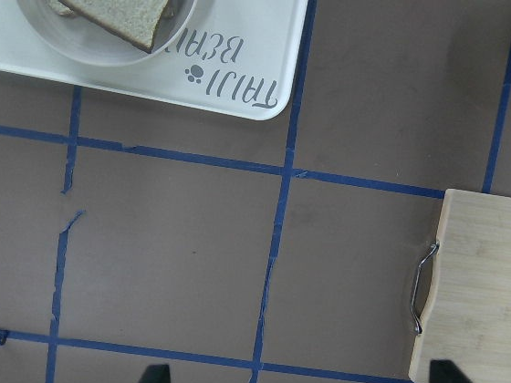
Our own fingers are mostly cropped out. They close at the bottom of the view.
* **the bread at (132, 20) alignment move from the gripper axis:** Left 15 cm, up 23 cm
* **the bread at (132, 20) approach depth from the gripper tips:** 29 cm
